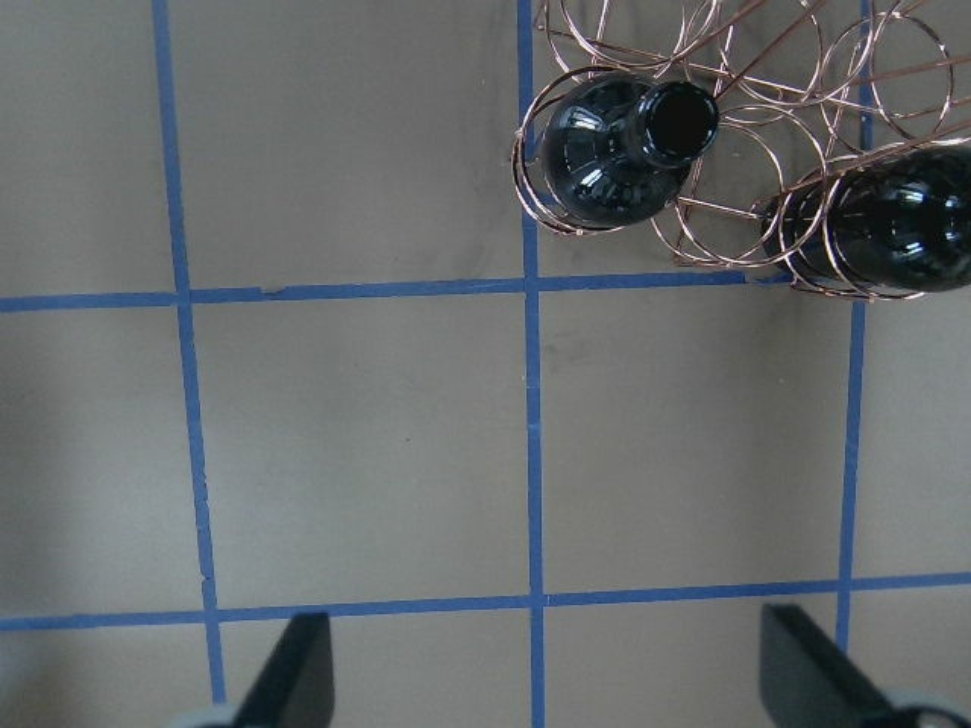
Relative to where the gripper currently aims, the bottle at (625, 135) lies 4.2 centimetres right and 13.4 centimetres up.
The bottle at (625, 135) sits 28.1 centimetres from the camera.
